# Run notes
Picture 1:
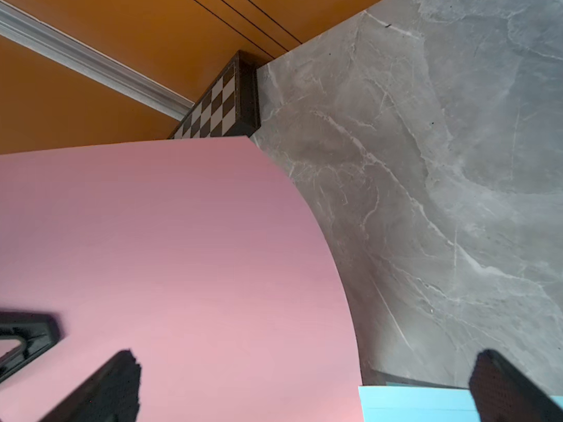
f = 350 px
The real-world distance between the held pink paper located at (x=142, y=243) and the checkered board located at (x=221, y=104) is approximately 424 mm.
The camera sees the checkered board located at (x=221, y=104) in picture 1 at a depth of 595 mm.
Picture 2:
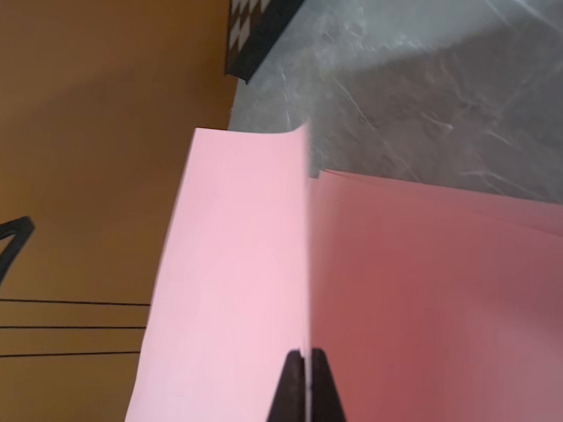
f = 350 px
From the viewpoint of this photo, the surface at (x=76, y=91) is 528 mm away.
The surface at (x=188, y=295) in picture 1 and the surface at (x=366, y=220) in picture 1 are 184 mm apart.
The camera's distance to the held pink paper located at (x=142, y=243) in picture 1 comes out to 218 mm.
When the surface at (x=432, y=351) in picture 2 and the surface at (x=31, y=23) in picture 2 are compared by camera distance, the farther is the surface at (x=31, y=23) in picture 2.
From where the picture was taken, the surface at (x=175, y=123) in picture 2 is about 595 mm away.
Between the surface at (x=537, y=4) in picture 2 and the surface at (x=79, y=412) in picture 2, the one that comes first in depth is the surface at (x=537, y=4) in picture 2.
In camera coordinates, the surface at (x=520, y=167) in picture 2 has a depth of 162 mm.
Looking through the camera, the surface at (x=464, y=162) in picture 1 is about 272 mm away.
